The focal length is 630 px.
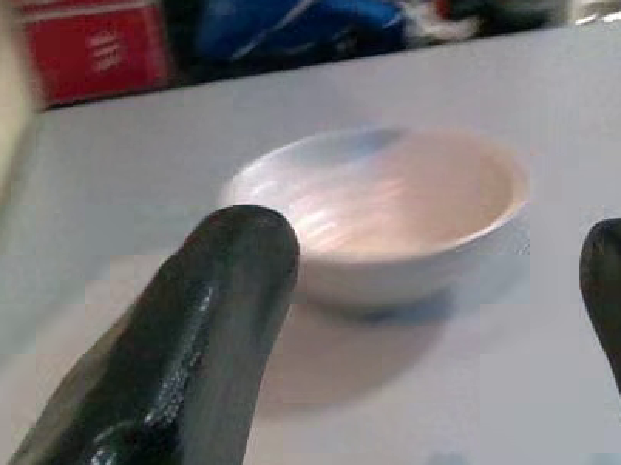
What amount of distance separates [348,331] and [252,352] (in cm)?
24.2

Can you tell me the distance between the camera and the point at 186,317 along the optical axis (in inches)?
2.77

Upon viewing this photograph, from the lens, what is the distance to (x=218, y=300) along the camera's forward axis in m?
0.07

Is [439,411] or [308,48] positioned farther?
[308,48]

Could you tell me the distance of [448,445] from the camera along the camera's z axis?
0.26m

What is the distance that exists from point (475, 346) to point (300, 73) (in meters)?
0.56

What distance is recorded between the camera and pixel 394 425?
0.888 ft

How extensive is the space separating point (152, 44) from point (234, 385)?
0.82 m

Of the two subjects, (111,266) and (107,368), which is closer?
(107,368)

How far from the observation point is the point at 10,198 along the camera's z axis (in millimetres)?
528

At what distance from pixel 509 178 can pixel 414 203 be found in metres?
0.07

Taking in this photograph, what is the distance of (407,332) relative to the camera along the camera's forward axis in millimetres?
319

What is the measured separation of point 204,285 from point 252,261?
1.1cm

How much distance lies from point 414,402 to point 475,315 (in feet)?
0.22

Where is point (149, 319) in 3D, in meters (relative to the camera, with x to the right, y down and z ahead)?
(-0.017, 0.009, 0.071)

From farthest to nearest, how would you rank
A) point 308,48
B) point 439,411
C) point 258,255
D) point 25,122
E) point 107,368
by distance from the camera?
point 308,48, point 25,122, point 439,411, point 258,255, point 107,368

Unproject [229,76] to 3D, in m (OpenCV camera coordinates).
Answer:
(-0.111, -0.216, 0.877)

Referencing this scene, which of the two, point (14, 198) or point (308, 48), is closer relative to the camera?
point (14, 198)

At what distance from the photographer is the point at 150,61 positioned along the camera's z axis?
2.730 ft

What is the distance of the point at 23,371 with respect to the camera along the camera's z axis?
0.34 m

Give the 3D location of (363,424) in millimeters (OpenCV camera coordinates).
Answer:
(23, 81, 274)

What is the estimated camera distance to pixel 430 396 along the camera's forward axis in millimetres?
281

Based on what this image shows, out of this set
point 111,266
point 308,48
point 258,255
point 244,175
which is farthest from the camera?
point 308,48
